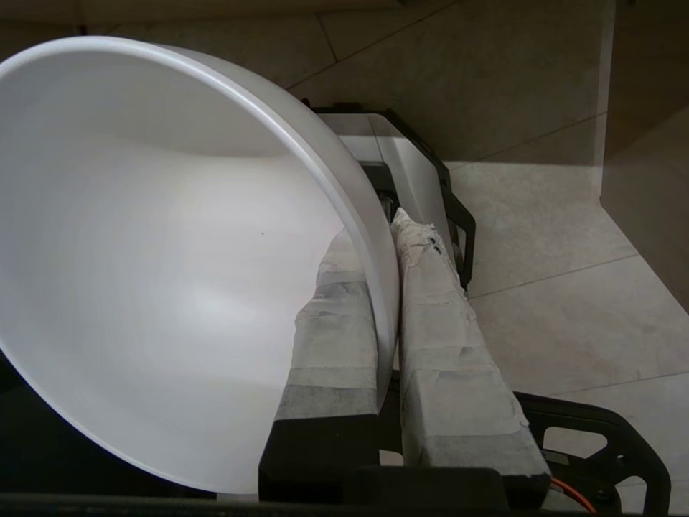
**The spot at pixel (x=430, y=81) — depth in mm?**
1017 millimetres.

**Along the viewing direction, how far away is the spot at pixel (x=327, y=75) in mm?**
1074 millimetres.

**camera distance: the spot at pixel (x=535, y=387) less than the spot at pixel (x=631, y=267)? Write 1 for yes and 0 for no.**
0

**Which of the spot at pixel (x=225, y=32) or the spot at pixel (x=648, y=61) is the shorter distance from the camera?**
The spot at pixel (x=648, y=61).

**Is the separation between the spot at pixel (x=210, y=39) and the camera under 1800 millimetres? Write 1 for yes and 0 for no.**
1

